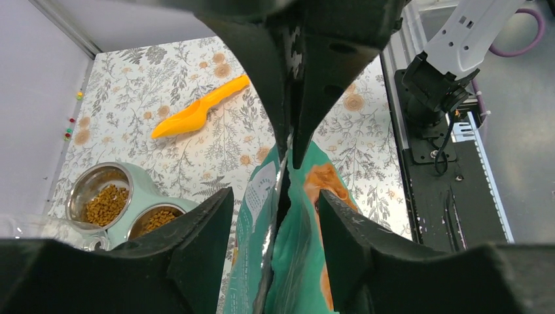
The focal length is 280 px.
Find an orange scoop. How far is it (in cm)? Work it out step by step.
Pixel: (188, 120)
Edge pixels: (195, 101), (206, 118)
Size in the image = √((206 − 195)² + (118 − 101)²) = 20 px
Real size ≈ 4.3 cm
Distance = focal length × real size / size in the image = 280 × 4.3 / 20 = 60.2 cm
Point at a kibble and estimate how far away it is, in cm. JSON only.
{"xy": [105, 207], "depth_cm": 53.1}
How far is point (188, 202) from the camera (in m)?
0.49
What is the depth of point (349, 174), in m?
0.50
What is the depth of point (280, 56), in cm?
9.2
